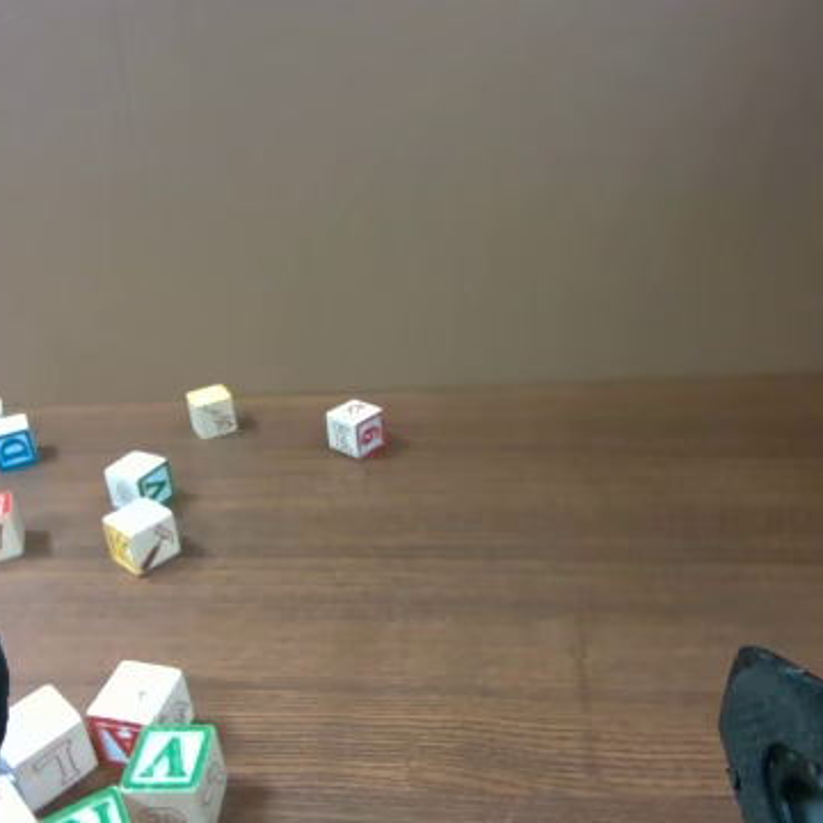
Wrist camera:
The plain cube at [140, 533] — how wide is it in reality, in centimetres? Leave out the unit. 4.3
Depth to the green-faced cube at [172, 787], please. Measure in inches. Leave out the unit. 10.4
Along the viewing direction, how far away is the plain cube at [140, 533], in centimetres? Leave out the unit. 42.1
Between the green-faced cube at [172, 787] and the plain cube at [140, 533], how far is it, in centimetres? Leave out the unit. 17.9
